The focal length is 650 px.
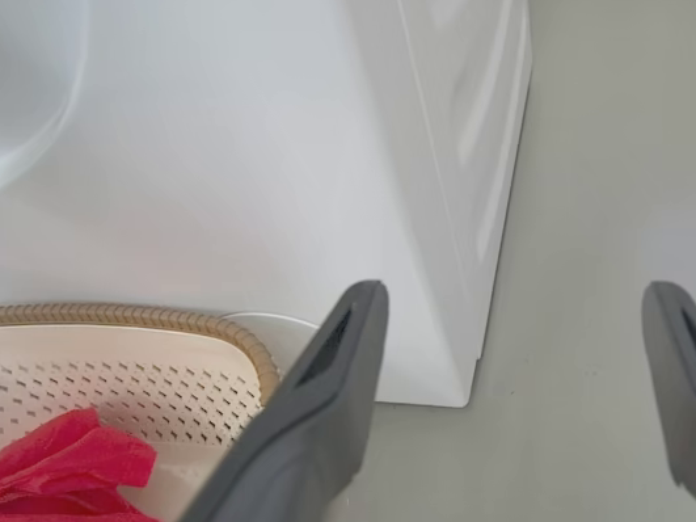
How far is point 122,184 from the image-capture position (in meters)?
0.353

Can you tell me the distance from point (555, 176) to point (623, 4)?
13.54 inches

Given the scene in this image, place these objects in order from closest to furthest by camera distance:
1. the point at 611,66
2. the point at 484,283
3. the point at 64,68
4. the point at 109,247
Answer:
the point at 64,68 → the point at 109,247 → the point at 484,283 → the point at 611,66

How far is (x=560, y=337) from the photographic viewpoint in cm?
50.4

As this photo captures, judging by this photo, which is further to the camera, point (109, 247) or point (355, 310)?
point (109, 247)

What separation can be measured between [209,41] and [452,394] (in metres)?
0.287

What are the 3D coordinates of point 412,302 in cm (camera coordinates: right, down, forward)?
(3.6, 2.4, 36.8)

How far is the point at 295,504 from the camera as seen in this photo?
71 millimetres

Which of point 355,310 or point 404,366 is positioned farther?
point 404,366

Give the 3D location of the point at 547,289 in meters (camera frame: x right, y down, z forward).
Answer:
(0.170, 0.025, 0.539)

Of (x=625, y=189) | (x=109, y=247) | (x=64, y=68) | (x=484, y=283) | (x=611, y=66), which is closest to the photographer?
(x=64, y=68)

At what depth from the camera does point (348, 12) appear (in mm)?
237

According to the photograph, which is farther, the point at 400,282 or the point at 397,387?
the point at 397,387

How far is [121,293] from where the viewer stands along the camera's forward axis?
444mm

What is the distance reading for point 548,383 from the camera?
482 mm

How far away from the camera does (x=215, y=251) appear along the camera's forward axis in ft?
1.238

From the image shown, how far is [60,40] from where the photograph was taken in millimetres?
309

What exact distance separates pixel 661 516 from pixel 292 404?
40.8 centimetres

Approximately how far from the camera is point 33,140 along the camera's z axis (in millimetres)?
363

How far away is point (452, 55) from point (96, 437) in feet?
1.110

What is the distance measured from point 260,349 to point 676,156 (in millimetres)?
457

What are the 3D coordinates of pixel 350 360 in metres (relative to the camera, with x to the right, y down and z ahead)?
(0.000, 0.013, 0.088)

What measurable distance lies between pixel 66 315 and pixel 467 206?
266 millimetres
